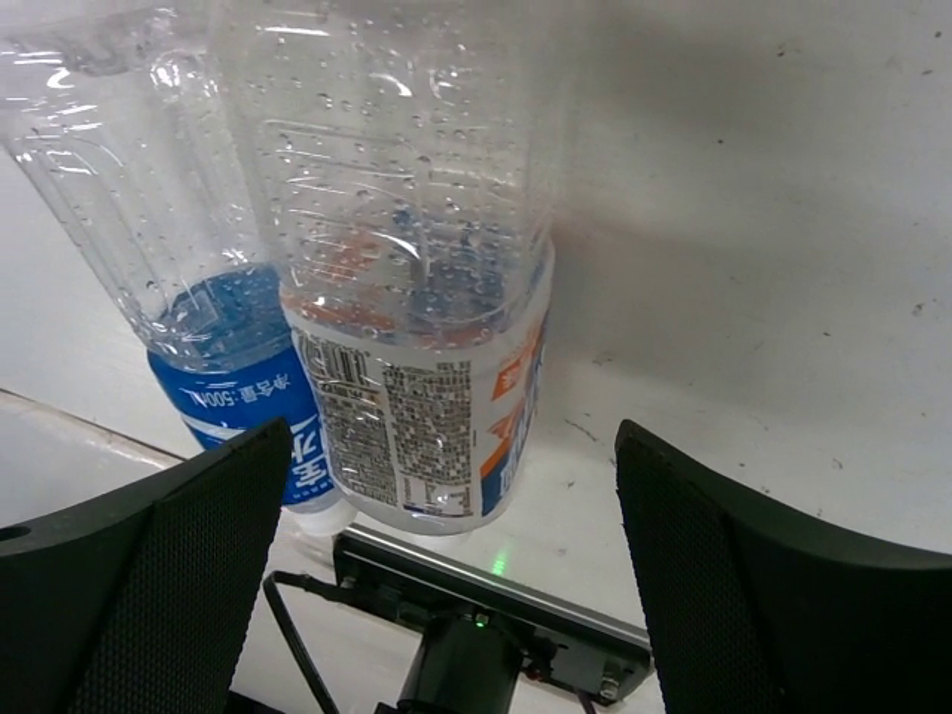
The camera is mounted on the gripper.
Operator: if the hand moves 2 centimetres straight ahead, does it still fall short of the bottle at (219,353)
Robot: Yes
Operator: The blue label at (223,405): still ahead of the fingertips after they advance 4 centimetres in the direction they face?
Robot: No
Operator: Can you confirm the jaws are lined up with the bottle at (219,353) to within 4 centimetres?
Robot: No
Operator: The blue label at (223,405) sits on which side of the fingers, left or right? Tell me briefly.
Robot: To line up with the blue label at (223,405), the gripper must shift left.
